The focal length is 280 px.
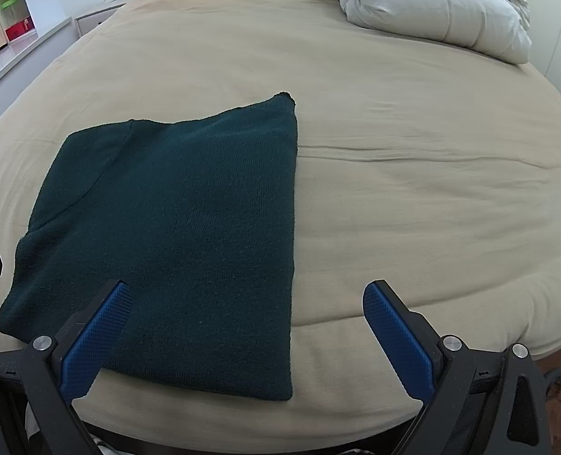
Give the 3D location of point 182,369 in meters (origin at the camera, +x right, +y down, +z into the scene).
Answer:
(-0.081, 0.125, 0.212)

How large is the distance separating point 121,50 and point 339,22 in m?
0.715

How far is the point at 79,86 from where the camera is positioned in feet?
1.684

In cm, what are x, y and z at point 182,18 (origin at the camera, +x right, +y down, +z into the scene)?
(-33.9, -75.4, 77.2)

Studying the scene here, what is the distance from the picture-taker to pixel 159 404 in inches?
7.84

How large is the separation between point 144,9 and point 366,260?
141.7 cm

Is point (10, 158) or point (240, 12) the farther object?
point (240, 12)

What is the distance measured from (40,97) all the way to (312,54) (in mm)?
740

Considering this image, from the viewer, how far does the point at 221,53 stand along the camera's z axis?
576 millimetres

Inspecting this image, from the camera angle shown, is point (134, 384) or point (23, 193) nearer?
point (134, 384)

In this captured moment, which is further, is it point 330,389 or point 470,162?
point 470,162

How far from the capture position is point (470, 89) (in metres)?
0.531

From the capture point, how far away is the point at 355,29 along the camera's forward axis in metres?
0.697

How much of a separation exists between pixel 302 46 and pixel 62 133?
1.960 ft

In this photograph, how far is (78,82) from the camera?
526 mm

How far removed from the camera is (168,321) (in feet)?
0.760

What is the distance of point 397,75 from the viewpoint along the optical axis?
53.5 cm

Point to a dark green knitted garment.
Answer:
(181, 238)
